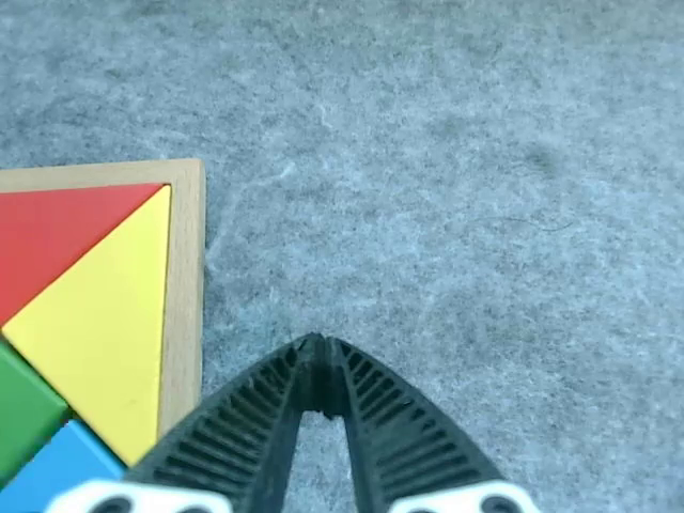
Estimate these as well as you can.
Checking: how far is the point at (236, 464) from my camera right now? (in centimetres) 8.3 cm
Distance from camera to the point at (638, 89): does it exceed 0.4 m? no
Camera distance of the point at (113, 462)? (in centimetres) 13.4 cm
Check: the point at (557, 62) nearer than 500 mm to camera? yes
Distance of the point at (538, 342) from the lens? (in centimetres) 15.7 cm
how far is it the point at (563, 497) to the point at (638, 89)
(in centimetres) 16.1 cm
